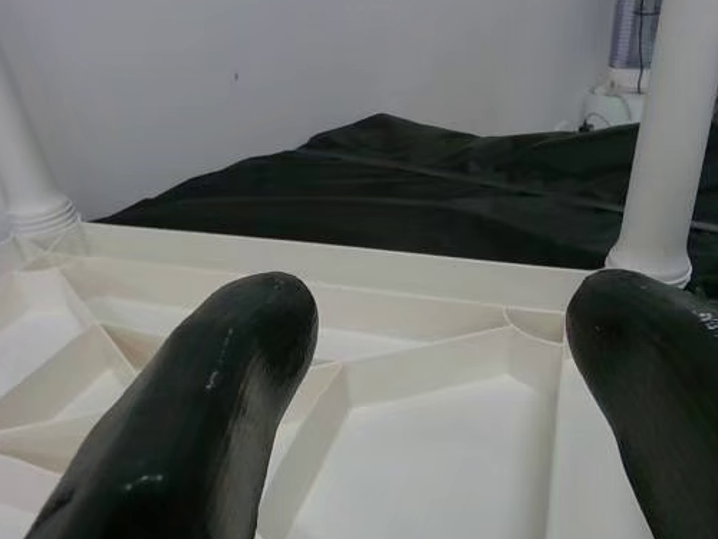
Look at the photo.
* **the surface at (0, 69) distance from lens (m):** 0.444
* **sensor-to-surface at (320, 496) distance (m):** 0.269
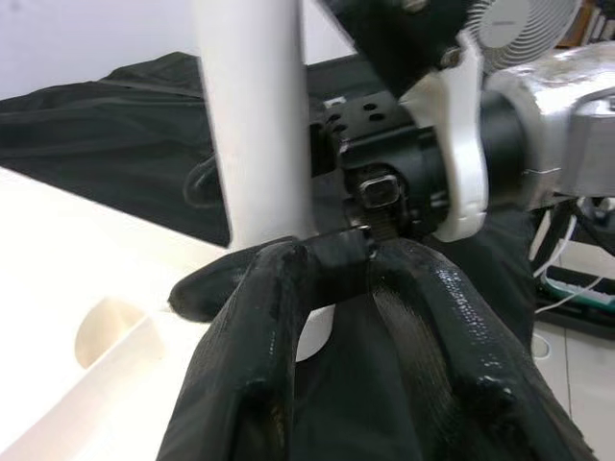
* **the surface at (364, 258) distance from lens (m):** 0.111
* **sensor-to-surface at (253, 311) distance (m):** 0.066
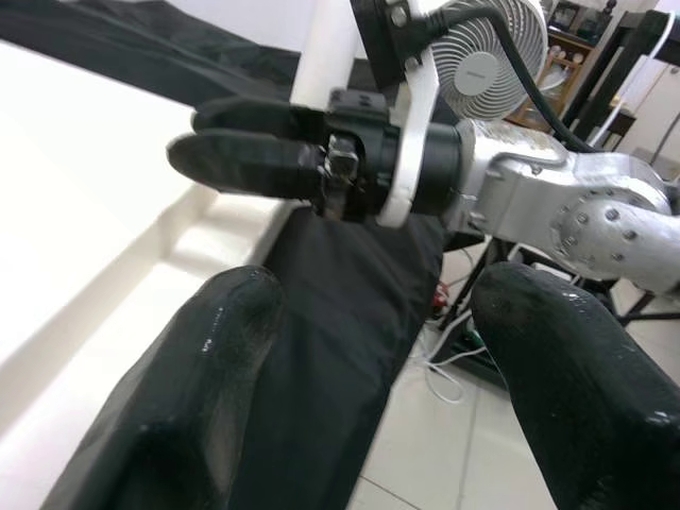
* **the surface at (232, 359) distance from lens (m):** 0.069
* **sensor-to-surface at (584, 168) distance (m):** 0.206
